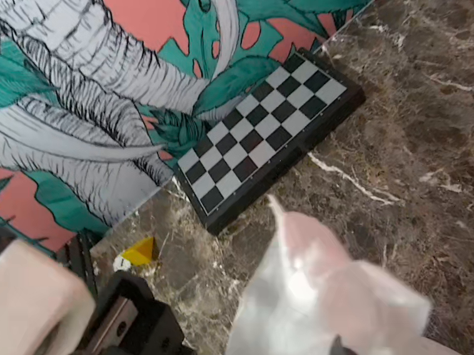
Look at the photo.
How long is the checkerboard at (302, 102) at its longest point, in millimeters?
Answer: Approximately 275 millimeters
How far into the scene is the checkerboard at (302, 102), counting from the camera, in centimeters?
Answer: Approximately 60.9 centimeters
